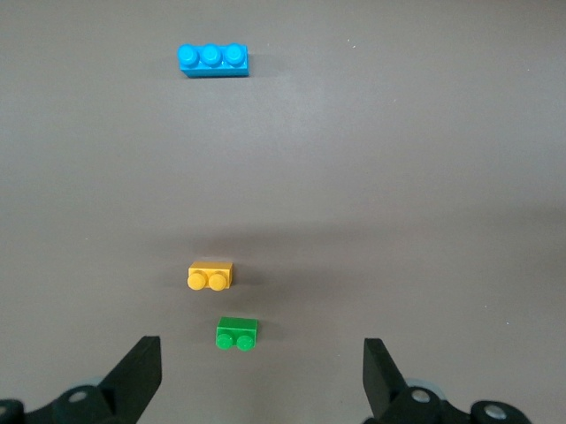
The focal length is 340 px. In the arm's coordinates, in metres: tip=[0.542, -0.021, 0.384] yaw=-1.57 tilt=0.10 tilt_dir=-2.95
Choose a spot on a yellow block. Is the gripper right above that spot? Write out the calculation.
Yellow block: pixel (213, 276)
Going straight down, the gripper lands at: (274, 209)
Offset right in the image ≈ -0.093 m
Offset up in the image ≈ -0.091 m
Image right, in the arm's axes = (cos(yaw), sin(yaw)) = (cos(-1.57), sin(-1.57)) = (0.001, -1.000)
Image up, in the arm's axes = (-sin(yaw), cos(yaw)) = (1.000, 0.001)
Move = offset right × image right + offset up × image up = -0.093 × (0.001, -1.000) + (-0.091) × (1.000, 0.001) = (-0.091, 0.093) m
Goal = tip + move = (0.542, -0.021) + (-0.091, 0.093) = (0.451, 0.072) m
Distance to move = √((-0.091)² + 0.093²) = 0.130 m
Lined up (within 0.02 m)? 0.130 ≥ 0.02, so no
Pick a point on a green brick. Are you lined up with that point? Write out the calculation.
Green brick: pixel (234, 331)
Going straight down, the gripper lands at: (274, 209)
Offset right in the image ≈ -0.066 m
Offset up in the image ≈ -0.185 m
Image right, in the arm's axes = (cos(yaw), sin(yaw)) = (cos(-1.57), sin(-1.57)) = (0.001, -1.000)
Image up, in the arm's axes = (-sin(yaw), cos(yaw)) = (1.000, 0.001)
Move = offset right × image right + offset up × image up = -0.066 × (0.001, -1.000) + (-0.185) × (1.000, 0.001) = (-0.185, 0.066) m
Goal = tip + move = (0.542, -0.021) + (-0.185, 0.066) = (0.357, 0.045) m
Distance to move = √((-0.185)² + 0.066²) = 0.196 m
Lined up (within 0.02 m)? 0.196 ≥ 0.02, so no
